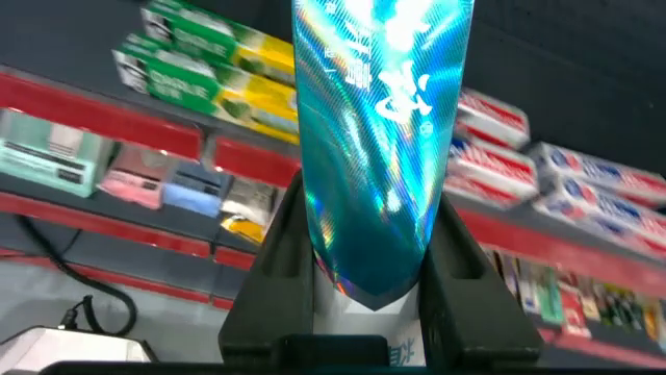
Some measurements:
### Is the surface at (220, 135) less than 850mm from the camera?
Yes

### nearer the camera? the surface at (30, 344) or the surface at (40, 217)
Looks like the surface at (40, 217).

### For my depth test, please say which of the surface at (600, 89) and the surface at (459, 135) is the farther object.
It's the surface at (600, 89).

